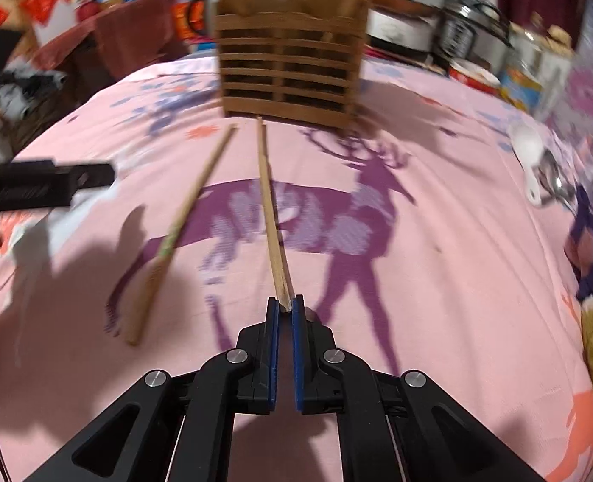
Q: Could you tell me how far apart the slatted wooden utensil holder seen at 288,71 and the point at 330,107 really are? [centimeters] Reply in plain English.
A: They're about 5.4cm apart.
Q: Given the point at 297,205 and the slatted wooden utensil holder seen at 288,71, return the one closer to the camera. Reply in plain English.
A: The point at 297,205, it seems.
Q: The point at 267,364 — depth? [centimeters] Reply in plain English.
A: It's roughly 7.5cm from the lens.
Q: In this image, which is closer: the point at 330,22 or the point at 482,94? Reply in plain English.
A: The point at 330,22, by the look of it.
